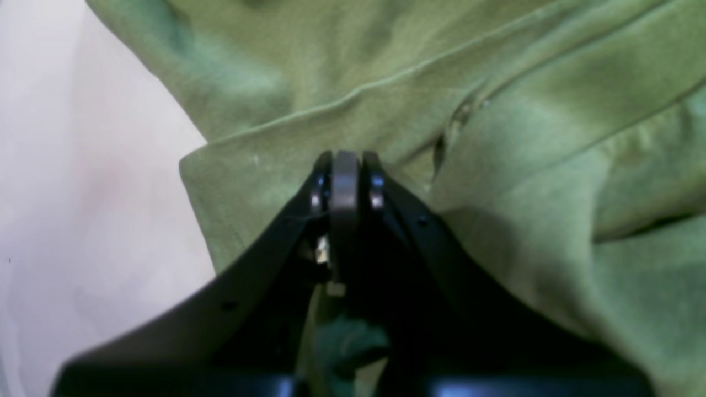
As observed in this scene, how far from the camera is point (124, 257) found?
13.1cm

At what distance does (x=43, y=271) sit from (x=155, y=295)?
65 millimetres

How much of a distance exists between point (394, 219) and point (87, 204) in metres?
0.14

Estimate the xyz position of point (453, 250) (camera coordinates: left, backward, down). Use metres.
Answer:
(-0.023, -0.071, 0.012)

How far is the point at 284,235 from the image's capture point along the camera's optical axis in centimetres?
7.7

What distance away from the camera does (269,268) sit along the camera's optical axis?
67mm

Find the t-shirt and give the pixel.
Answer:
(524, 138)

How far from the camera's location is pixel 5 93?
15.1 centimetres

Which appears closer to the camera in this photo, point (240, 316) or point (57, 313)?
point (240, 316)

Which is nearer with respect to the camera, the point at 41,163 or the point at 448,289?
the point at 448,289

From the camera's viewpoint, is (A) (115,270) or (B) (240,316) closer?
(B) (240,316)

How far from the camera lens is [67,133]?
5.58 inches

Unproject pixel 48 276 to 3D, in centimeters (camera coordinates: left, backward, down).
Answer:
(14.3, -13.9, 3.6)

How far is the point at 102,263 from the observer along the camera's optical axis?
13.3 centimetres

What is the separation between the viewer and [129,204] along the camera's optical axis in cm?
13.3

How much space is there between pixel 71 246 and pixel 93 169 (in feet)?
0.12

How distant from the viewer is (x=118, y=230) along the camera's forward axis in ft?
0.43

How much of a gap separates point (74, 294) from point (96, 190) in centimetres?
4.8
